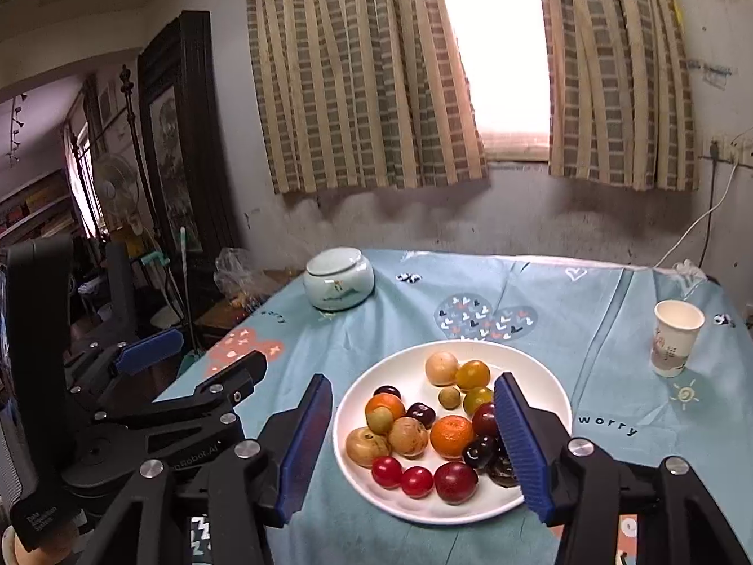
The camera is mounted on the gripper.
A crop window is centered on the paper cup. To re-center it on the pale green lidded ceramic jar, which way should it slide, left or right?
Left
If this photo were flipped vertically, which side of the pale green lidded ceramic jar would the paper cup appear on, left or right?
Right
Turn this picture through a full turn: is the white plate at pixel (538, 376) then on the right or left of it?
Right
